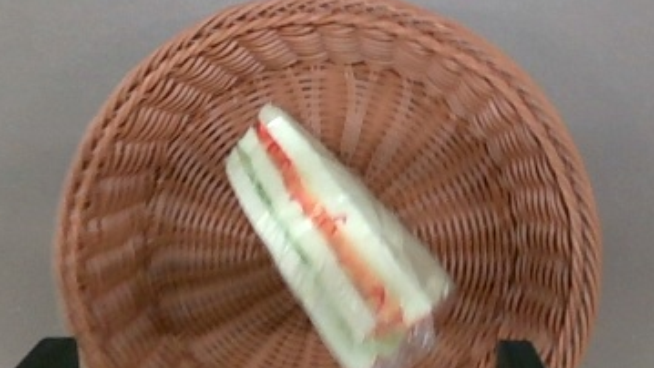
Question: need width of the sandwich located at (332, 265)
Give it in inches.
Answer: 2.3

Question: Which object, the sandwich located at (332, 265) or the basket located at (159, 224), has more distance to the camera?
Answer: basket

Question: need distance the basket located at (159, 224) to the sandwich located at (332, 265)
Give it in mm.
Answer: 140

